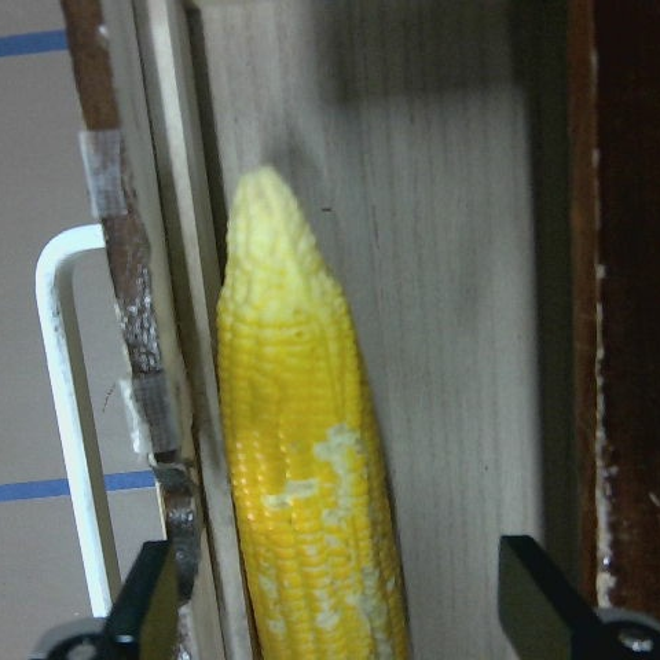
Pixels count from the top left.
tool tip to the white bent handle (meters): 0.120
